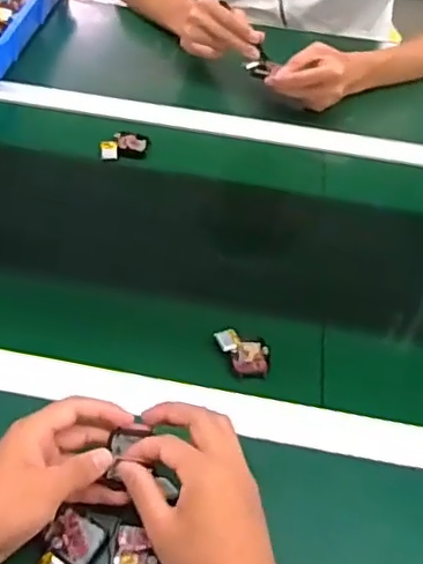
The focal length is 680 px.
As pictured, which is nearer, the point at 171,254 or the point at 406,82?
the point at 406,82

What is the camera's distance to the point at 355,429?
26.69 inches

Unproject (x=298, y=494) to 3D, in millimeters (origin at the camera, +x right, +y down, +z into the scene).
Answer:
(70, 173, 566)

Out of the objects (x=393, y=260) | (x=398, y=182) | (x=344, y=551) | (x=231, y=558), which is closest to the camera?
(x=231, y=558)

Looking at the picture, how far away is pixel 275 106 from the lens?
93.9 cm

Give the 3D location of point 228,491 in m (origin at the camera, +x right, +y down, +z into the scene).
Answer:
(0.010, 0.135, 0.444)

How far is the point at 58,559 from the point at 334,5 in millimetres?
971

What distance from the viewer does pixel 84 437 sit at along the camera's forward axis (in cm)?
49.0

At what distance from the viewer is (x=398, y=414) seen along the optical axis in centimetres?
125.5

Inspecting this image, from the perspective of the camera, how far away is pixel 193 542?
43.0 cm

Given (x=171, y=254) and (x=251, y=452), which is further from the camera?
(x=171, y=254)

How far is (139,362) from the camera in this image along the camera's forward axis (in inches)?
25.35

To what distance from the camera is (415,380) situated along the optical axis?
1.236 meters

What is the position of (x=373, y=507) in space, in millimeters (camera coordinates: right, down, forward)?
(127, 179, 555)

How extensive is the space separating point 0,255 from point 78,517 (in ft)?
2.940

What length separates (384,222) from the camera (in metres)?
1.244

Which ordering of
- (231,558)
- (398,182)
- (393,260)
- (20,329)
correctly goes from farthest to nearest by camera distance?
(393,260) > (398,182) > (20,329) > (231,558)

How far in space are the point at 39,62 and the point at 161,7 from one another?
20.5 cm

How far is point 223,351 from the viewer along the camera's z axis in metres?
0.618

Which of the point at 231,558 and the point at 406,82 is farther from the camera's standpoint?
the point at 406,82

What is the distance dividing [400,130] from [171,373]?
1.895 feet

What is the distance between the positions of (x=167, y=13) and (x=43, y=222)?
494 mm

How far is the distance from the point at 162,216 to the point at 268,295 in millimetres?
268
